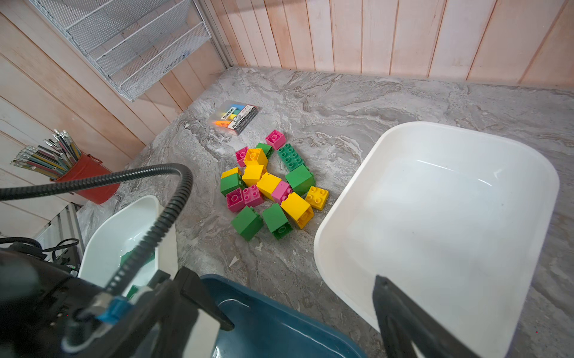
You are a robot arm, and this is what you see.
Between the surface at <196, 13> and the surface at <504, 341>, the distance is 95.6 cm.
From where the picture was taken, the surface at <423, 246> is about 24.9 cm away.
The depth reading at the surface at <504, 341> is 14.8 cm.
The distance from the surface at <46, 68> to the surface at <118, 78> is 16.3 cm.
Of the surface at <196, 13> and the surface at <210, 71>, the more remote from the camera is the surface at <210, 71>.
